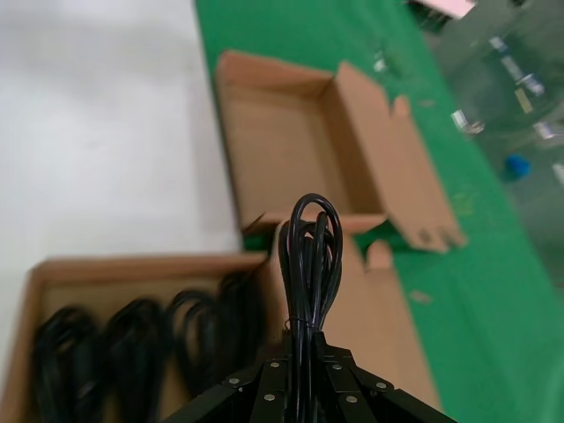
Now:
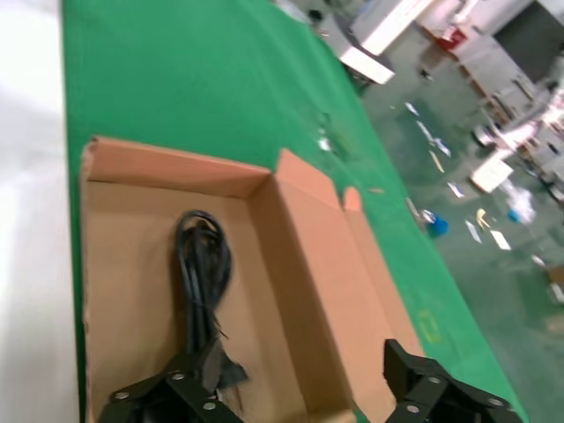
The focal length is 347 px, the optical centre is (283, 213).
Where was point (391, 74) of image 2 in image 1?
[471, 6]
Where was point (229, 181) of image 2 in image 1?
[304, 84]
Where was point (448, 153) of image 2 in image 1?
[539, 94]
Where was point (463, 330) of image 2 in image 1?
[498, 213]
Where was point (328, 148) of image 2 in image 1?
[383, 66]
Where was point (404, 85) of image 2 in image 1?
[490, 18]
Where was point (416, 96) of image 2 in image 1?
[508, 30]
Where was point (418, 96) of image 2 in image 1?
[510, 30]
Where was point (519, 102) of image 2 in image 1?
out of view
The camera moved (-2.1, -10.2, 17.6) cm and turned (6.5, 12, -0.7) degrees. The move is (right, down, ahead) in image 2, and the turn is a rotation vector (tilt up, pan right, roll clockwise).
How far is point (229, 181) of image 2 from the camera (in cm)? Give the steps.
In image 1: (304, 84)
Lens distortion: small
Corrected for the turn = (304, 84) rotated by (-6.5, -12, 0.7) degrees = (233, 126)
Shift in y = 126 − 181 = -55 px
Pixels from centre = 126 − 213 = -87 px
Depth = (focal length × move down − pixels from centre × move ahead) ÷ shift = (347 × (-10.2) − (-87) × 17.6) ÷ (-55) = (-3539.4 − (-1531.2)) ÷ (-55) = -2008.2 ÷ (-55) = 36.5 cm
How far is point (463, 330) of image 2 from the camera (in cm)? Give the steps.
In image 1: (498, 213)
Lens distortion: small
Corrected for the turn = (498, 213) rotated by (-6.5, -12, 0.7) degrees = (409, 253)
Shift in y = 253 − 330 = -77 px
Pixels from centre = 253 − 213 = 40 px
Depth = (focal length × move down − pixels from centre × move ahead) ÷ shift = (347 × (-10.2) − 40 × 17.6) ÷ (-77) = (-3539.4 − 704) ÷ (-77) = -4243.4 ÷ (-77) = 55.1 cm
